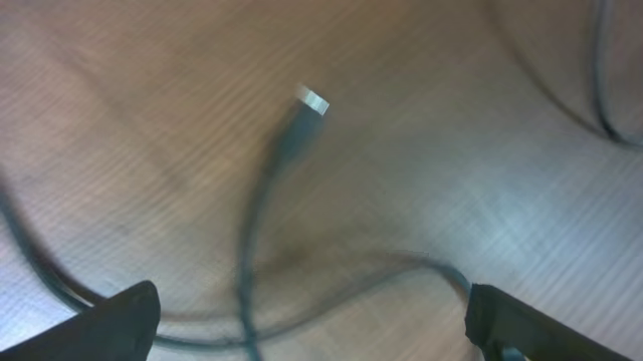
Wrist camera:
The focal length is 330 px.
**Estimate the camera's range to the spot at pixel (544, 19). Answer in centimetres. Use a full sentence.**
The estimated depth of the spot at pixel (544, 19) from the camera is 16.5 cm.

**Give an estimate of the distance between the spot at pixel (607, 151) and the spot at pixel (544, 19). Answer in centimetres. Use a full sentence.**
The estimated distance from the spot at pixel (544, 19) to the spot at pixel (607, 151) is 7.7 cm.

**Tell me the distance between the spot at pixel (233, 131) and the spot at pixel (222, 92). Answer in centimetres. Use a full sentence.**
The estimated distance from the spot at pixel (222, 92) to the spot at pixel (233, 131) is 1.7 cm.

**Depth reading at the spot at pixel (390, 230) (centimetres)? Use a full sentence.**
Looking through the camera, the spot at pixel (390, 230) is about 15.1 cm away.

